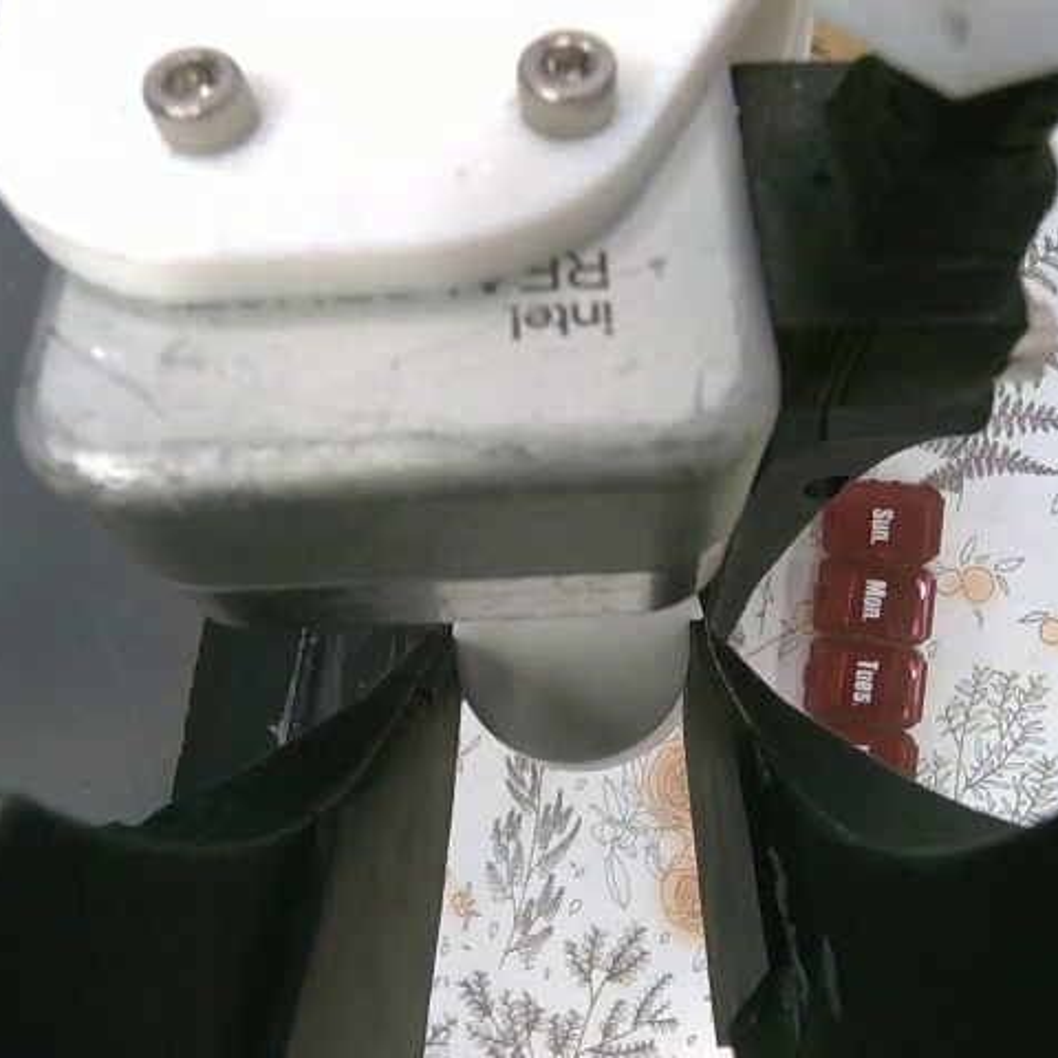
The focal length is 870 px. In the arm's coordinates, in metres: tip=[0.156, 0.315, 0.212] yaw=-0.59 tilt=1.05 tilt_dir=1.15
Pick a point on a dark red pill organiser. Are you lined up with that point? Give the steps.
Dark red pill organiser: at (880, 530)
Spot straight below the gripper: (576, 650)
Error right in the picture ≈ 0.060 m
Error up in the picture ≈ 0.046 m
Picture right, in the arm's axes = (cos(yaw), sin(yaw)) = (cos(-0.59), sin(-0.59)) = (0.831, -0.556)
Picture up, in the arm's axes = (-sin(yaw), cos(yaw)) = (0.556, 0.831)
Move = error right × picture right + error up × picture up = 0.060 × (0.831, -0.556) + 0.046 × (0.556, 0.831) = (0.075, 0.005) m
Target = tip + move = (0.156, 0.315) + (0.075, 0.005) = (0.231, 0.320) m
Length of the move = √(0.075² + 0.005²) = 0.075 m
Lined up (within 0.02 m)? 0.075 ≥ 0.02, so no
